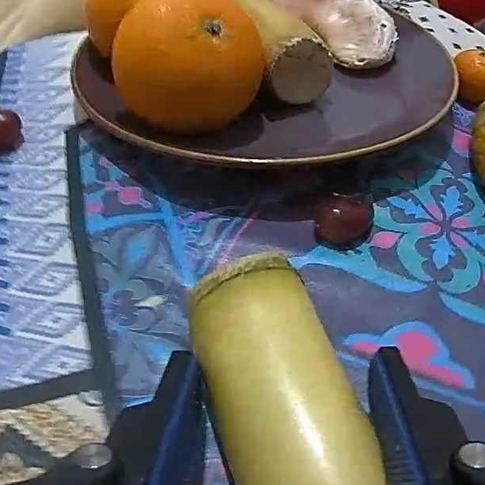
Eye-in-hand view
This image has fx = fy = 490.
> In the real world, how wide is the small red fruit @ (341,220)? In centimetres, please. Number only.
2.2
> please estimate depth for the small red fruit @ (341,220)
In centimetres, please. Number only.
17.2
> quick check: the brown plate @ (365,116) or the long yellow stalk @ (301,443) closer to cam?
long yellow stalk
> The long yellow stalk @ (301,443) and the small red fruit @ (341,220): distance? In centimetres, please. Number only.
9.2
